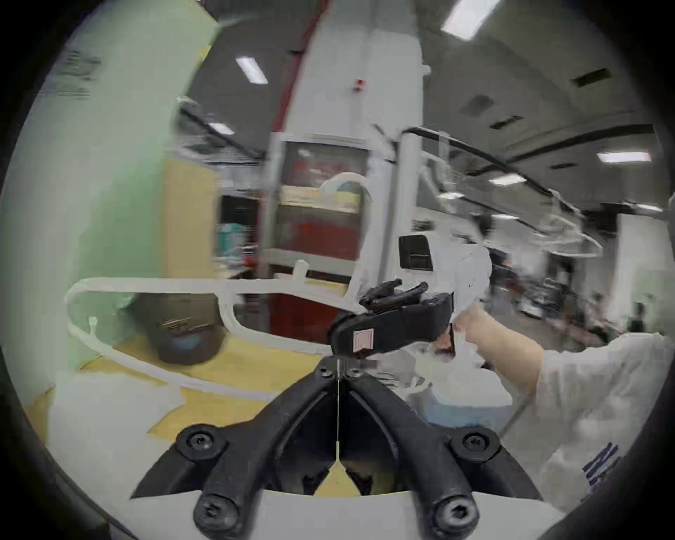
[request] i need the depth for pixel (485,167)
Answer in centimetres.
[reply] It's roughly 419.8 centimetres from the lens.
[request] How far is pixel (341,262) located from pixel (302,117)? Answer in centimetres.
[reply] The distance is about 116.2 centimetres.
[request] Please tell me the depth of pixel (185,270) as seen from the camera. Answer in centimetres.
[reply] 75.1 centimetres.
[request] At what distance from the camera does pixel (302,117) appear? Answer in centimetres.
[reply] 122.3 centimetres or so.
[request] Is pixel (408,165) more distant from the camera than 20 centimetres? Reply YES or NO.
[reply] YES
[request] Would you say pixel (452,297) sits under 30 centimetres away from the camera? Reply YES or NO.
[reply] YES
